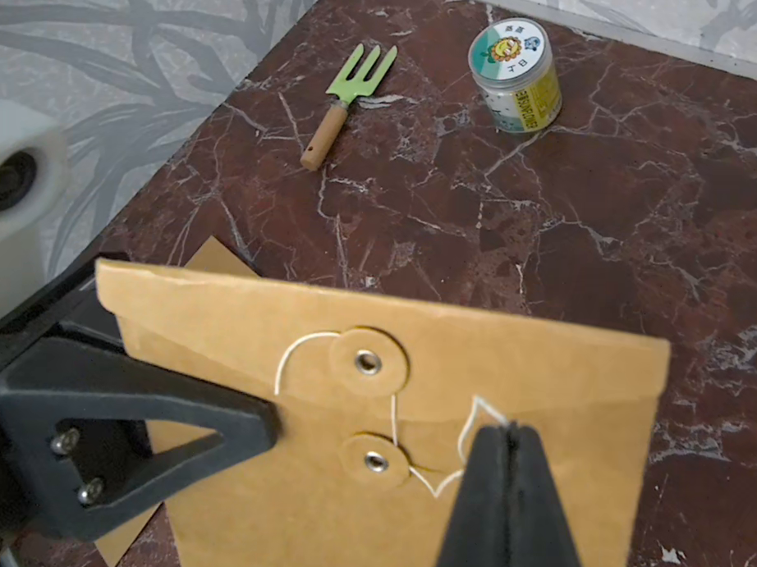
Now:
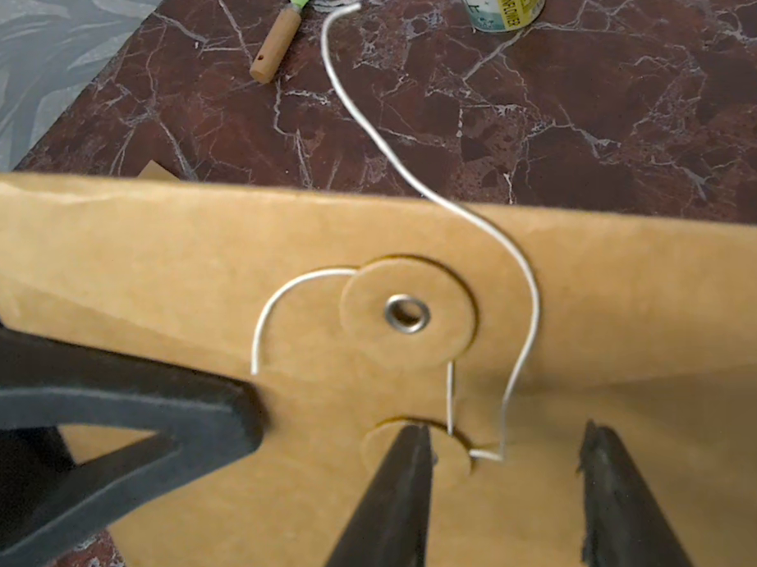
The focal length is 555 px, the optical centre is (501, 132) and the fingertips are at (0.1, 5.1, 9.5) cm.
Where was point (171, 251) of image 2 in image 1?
[234, 315]
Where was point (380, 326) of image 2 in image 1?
[352, 369]
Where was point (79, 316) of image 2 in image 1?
[175, 351]
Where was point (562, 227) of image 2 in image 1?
[456, 316]
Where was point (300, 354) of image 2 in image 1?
[304, 384]
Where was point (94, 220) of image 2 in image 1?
[194, 295]
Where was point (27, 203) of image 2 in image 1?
[157, 282]
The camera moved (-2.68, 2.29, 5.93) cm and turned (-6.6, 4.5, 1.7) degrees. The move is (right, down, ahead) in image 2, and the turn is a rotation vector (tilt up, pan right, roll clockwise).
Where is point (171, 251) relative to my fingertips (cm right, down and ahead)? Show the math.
Same point in image 1: (234, 315)
Lens distortion: small, but non-square pixels can throw off triangulation
Depth by eye ≈ 9.8 cm
Right of the camera = (x - centre x) × depth / focal length = (171 - 501) × 9.8 / 555 = -5.8 cm
Down from the camera = (y - centre y) × depth / focal length = (251 - 132) × 9.8 / 555 = 2.1 cm
Offset = (right, down, depth) - fingertips = (-5.8, 2.1, 9.8) - (0.1, 5.1, 9.5) = (-5.9, -3.0, 0.3) cm
If I closed now, would that point be between the fingertips? no
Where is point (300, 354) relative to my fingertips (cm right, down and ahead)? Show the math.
Same point in image 1: (304, 384)
Lens distortion: small, but non-square pixels can throw off triangulation
Depth by eye ≈ 10.8 cm
Right of the camera ≈ -3.9 cm
Down from the camera ≈ 4.0 cm
Offset = (right, down, depth) - fingertips = (-3.9, 4.0, 10.8) - (0.1, 5.1, 9.5) = (-4.0, -1.1, 1.3) cm
If I closed now, would that point be between the fingertips? no
